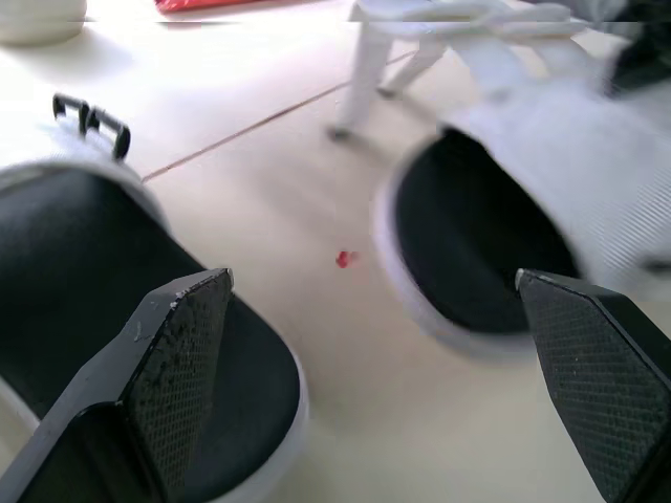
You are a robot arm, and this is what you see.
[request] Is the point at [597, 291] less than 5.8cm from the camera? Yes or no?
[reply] no
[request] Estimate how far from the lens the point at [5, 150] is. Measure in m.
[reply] 0.158
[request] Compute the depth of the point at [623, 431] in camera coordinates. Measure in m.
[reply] 0.063
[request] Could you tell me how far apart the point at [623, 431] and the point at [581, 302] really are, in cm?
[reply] 2.2
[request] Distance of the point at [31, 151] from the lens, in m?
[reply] 0.158
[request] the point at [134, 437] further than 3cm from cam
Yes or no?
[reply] yes
